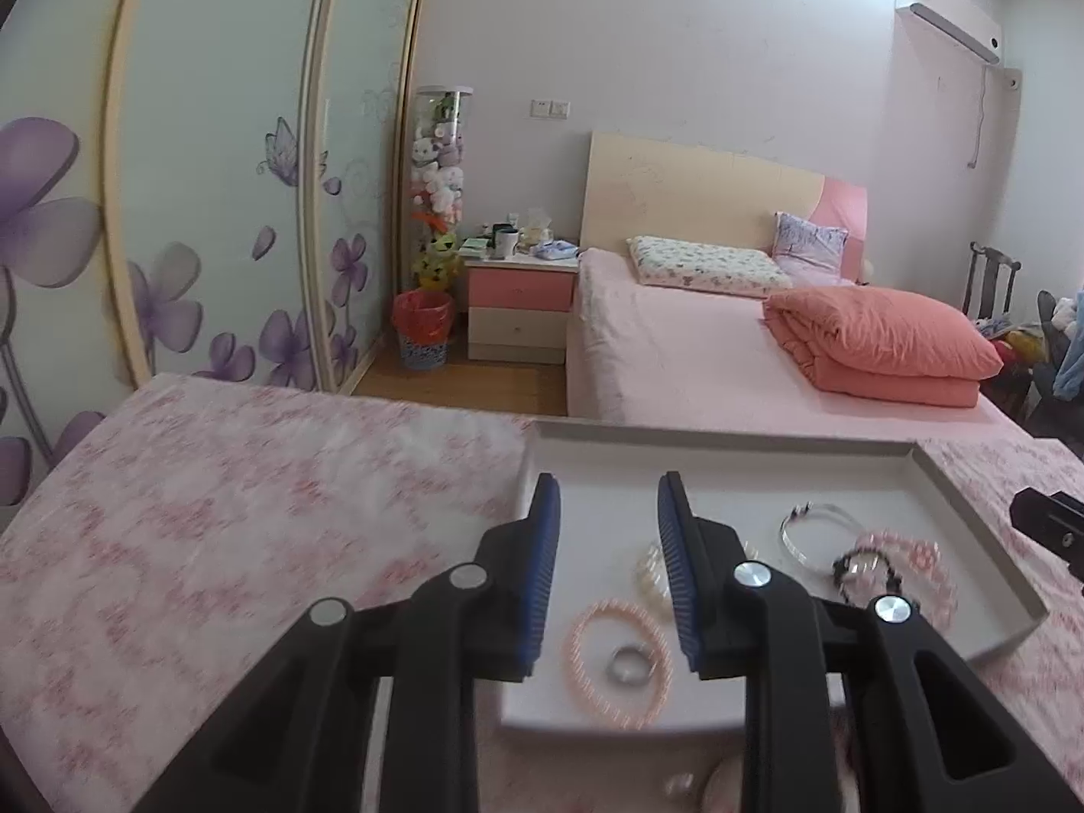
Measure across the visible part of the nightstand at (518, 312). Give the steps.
Real size ≈ 46.0 cm
Edges: (516, 361), (521, 254)
Apparent size = √((521 − 516)² + (361 − 254)²) = 107 px
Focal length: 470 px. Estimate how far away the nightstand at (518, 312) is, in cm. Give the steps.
Depth = focal length × real size ÷ apparent size = 470 × 46.0 ÷ 107 = 202.1 cm
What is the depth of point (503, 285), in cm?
186.1
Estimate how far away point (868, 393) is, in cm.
116.0
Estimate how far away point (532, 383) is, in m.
1.901
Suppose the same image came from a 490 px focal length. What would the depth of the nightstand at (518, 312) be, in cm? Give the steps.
Depth = focal length × real size ÷ apparent size = 490 × 46.0 ÷ 107 = 210.7 cm
